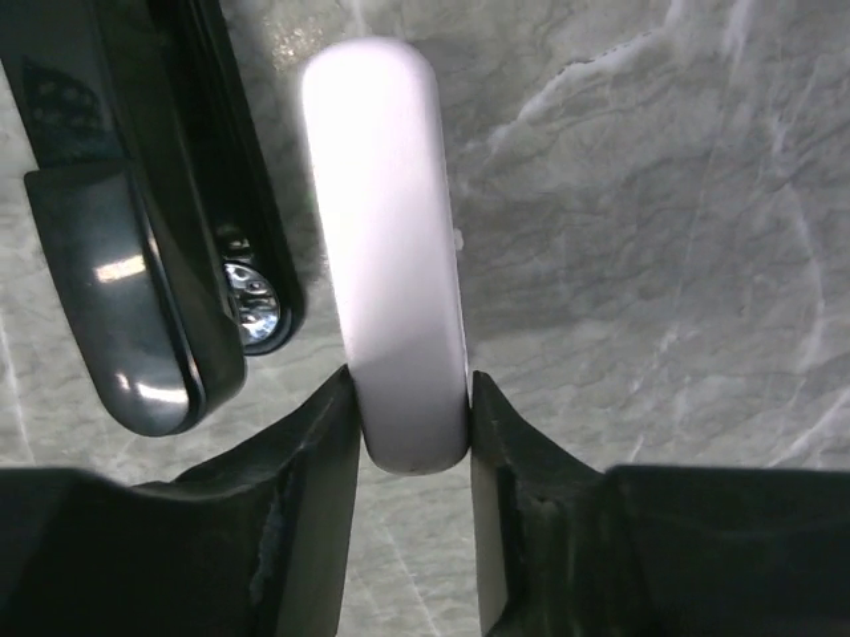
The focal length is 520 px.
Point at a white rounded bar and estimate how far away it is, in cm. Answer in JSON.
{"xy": [373, 133], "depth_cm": 11.3}
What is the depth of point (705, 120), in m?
0.139
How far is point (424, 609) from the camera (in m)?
0.243
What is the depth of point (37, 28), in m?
0.099
